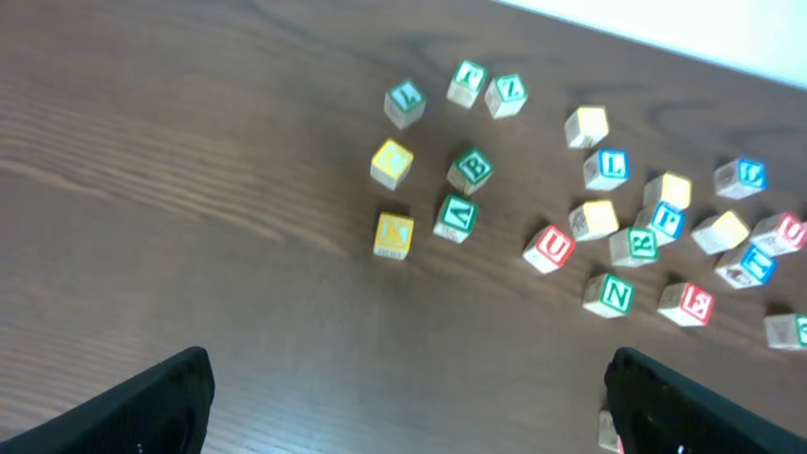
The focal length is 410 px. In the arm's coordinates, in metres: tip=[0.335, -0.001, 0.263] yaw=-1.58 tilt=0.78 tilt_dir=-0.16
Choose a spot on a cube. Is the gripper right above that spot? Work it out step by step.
Cube: at (405, 100)
Going straight down, the gripper lands at: (357, 364)
Error right in the image ≈ 0.034 m
Error up in the image ≈ 0.244 m
Image right, in the arm's axes = (cos(yaw), sin(yaw)) = (cos(-1.58), sin(-1.58)) = (-0.009, -1.000)
Image up, in the arm's axes = (-sin(yaw), cos(yaw)) = (1.000, -0.009)
Move = error right × image right + error up × image up = 0.034 × (-0.009, -1.000) + 0.244 × (1.000, -0.009) = (0.244, -0.036) m
New position = tip + move = (0.335, -0.001) + (0.244, -0.036) = (0.579, -0.037) m
Length of the move = √(0.244² + (-0.036)²) = 0.247 m
Lined up (within 0.02 m)? 0.247 ≥ 0.02, so no
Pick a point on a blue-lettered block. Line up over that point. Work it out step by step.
Blue-lettered block: at (607, 168)
Going straight down, the gripper lands at: (357, 364)
Error right in the image ≈ 0.237 m
Error up in the image ≈ 0.186 m
Image right, in the arm's axes = (cos(yaw), sin(yaw)) = (cos(-1.58), sin(-1.58)) = (-0.009, -1.000)
Image up, in the arm's axes = (-sin(yaw), cos(yaw)) = (1.000, -0.009)
Move = error right × image right + error up × image up = 0.237 × (-0.009, -1.000) + 0.186 × (1.000, -0.009) = (0.184, -0.239) m
New position = tip + move = (0.335, -0.001) + (0.184, -0.239) = (0.519, -0.240) m
Length of the move = √(0.184² + (-0.239)²) = 0.302 m
Lined up to begin with (within 0.02 m)? 0.302 ≥ 0.02, so no
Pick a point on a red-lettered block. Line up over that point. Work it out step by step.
Red-lettered block: at (687, 303)
Going straight down, the gripper lands at: (357, 364)
Error right in the image ≈ 0.300 m
Error up in the image ≈ 0.054 m
Image right, in the arm's axes = (cos(yaw), sin(yaw)) = (cos(-1.58), sin(-1.58)) = (-0.009, -1.000)
Image up, in the arm's axes = (-sin(yaw), cos(yaw)) = (1.000, -0.009)
Move = error right × image right + error up × image up = 0.300 × (-0.009, -1.000) + 0.054 × (1.000, -0.009) = (0.051, -0.300) m
New position = tip + move = (0.335, -0.001) + (0.051, -0.300) = (0.386, -0.301) m
Length of the move = √(0.051² + (-0.300)²) = 0.304 m
Lined up to begin with (within 0.02 m)? 0.304 ≥ 0.02, so no
